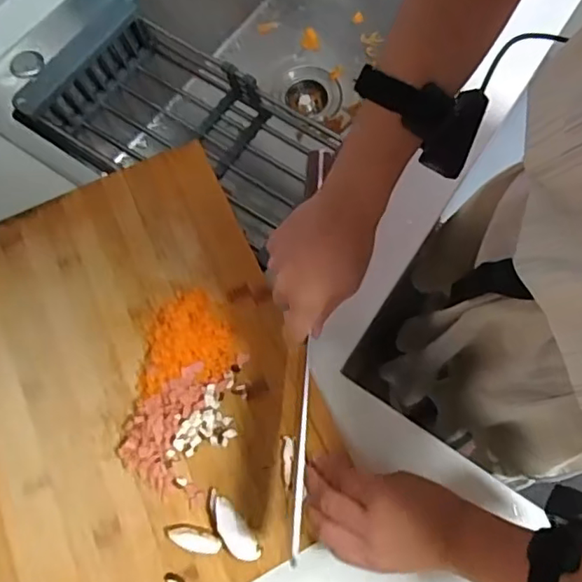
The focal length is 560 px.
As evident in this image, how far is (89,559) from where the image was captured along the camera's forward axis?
1.762ft

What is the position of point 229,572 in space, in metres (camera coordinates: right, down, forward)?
(-0.045, 0.232, 0.528)

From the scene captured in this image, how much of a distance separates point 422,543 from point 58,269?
42.1 centimetres

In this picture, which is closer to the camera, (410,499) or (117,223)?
(410,499)

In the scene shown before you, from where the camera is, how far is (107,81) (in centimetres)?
77.1

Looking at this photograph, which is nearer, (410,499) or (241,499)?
(410,499)

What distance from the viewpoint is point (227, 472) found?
1.765 feet

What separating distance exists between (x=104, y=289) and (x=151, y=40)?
374mm

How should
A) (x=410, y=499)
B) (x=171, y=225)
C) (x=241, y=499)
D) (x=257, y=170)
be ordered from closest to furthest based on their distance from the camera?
(x=410, y=499)
(x=241, y=499)
(x=171, y=225)
(x=257, y=170)

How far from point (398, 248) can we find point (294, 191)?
21.9cm

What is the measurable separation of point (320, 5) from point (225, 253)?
57.3cm

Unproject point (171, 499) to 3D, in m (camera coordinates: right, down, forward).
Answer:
(-0.096, 0.175, 0.540)

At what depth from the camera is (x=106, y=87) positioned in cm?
77.3

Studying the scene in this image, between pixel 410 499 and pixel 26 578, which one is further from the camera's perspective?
pixel 26 578

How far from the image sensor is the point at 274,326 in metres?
0.563

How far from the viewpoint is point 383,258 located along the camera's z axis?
0.592m

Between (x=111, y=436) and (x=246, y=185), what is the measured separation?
32.9 cm

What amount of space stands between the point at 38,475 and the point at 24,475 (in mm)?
12

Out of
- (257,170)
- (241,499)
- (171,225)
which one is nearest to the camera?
(241,499)

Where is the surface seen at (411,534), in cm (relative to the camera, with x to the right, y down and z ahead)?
(9.6, 17.9, 44.3)

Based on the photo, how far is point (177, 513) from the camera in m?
0.536

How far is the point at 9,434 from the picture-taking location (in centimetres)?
56.7

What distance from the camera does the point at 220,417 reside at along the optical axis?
549 millimetres
